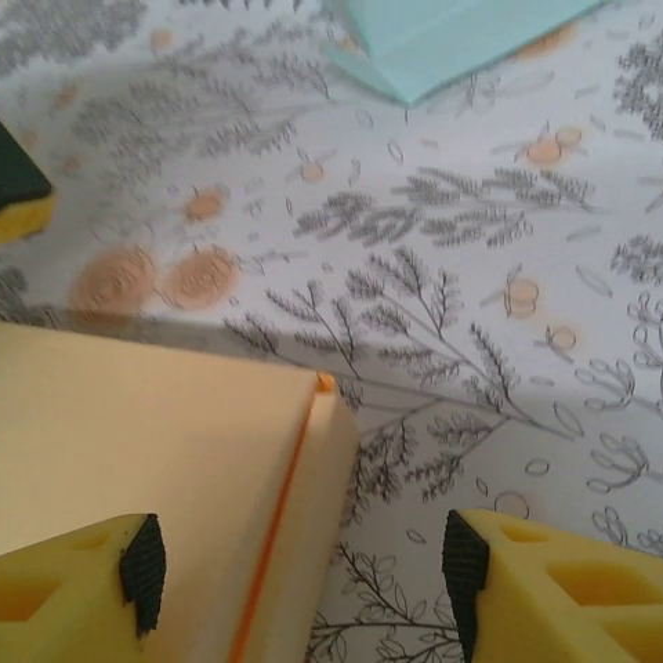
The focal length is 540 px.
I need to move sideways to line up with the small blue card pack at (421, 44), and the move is 5.5 cm to the right.
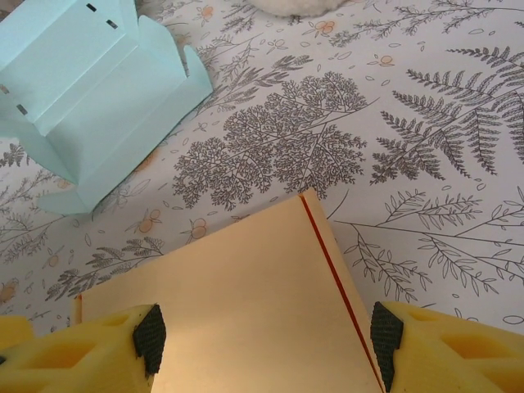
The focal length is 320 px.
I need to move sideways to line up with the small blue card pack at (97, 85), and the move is 18.2 cm to the left.
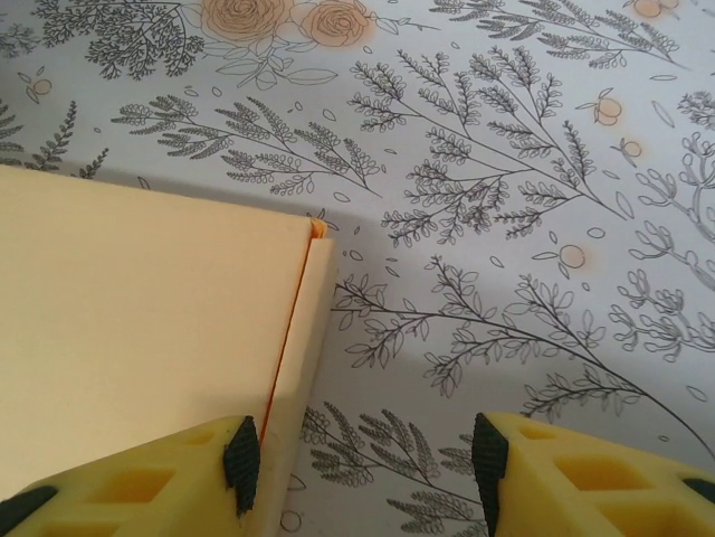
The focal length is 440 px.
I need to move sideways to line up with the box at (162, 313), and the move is 5.4 cm to the left.
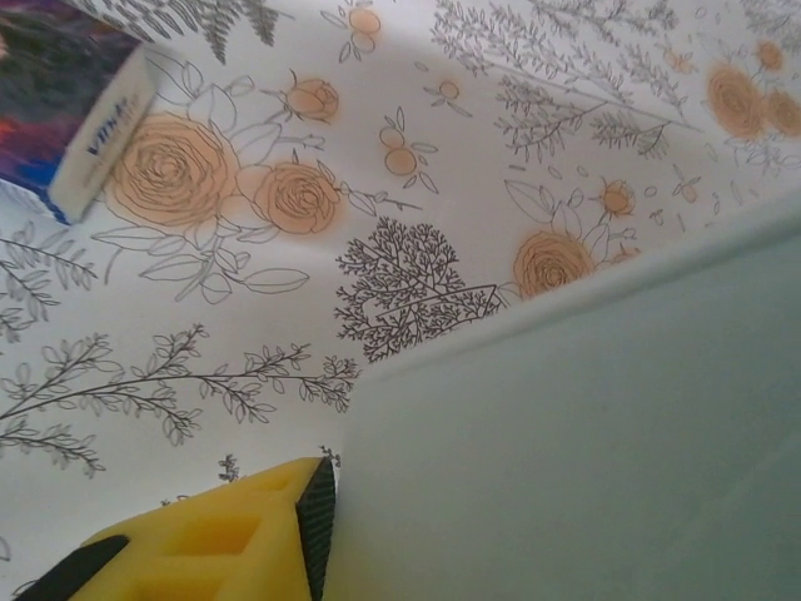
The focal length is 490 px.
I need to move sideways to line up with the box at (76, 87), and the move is 8.7 cm to the left.
